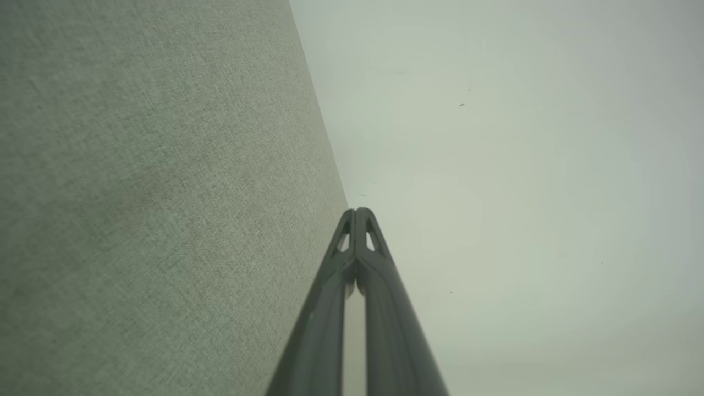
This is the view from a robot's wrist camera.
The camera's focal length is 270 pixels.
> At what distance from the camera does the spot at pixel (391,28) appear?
about 0.415 metres
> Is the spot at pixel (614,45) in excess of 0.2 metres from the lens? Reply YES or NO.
YES
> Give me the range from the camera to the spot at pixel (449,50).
about 0.417 metres
